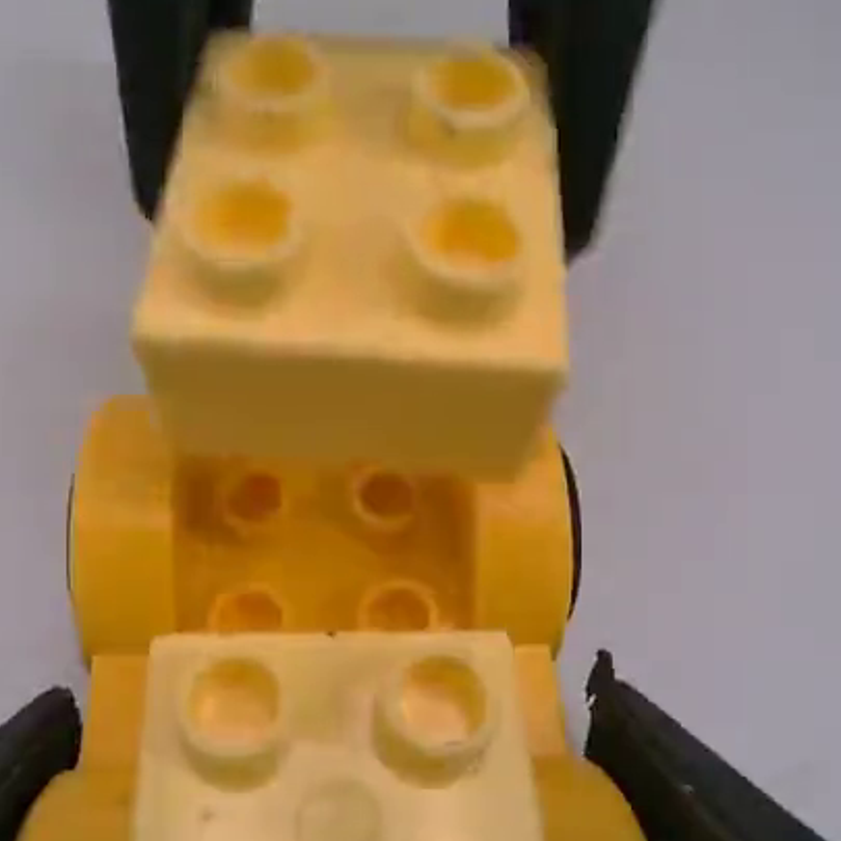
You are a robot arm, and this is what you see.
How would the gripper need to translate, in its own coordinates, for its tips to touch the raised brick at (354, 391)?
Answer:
Move the gripper 0 centimeters to the right, 5 centimeters up and 1 centimeter back.
